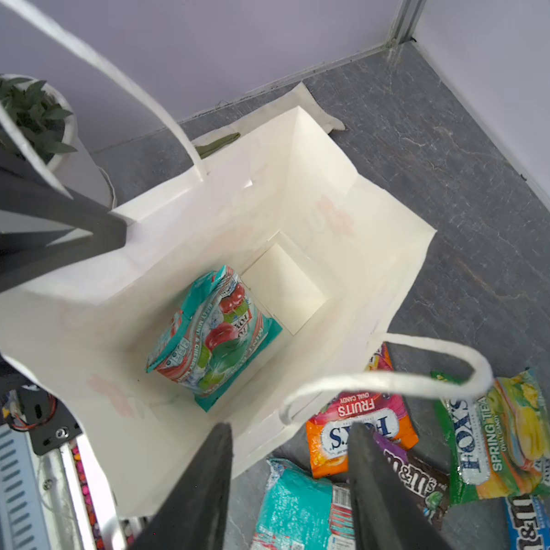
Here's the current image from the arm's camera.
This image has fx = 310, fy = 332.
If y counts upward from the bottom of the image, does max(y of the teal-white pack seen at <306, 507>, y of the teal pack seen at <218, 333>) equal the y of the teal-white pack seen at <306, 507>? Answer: no
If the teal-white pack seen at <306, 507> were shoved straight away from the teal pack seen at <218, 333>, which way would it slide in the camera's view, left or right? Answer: right
